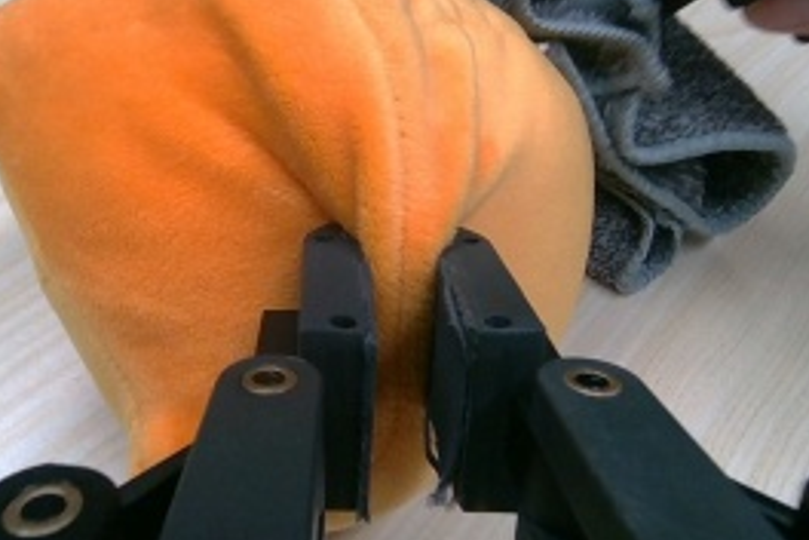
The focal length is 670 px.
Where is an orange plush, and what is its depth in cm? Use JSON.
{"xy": [246, 84], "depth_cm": 9.8}
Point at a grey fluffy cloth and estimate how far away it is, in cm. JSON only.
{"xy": [694, 145], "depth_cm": 18.3}
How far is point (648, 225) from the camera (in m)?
0.20
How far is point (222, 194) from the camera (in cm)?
10.5
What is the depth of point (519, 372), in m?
0.08
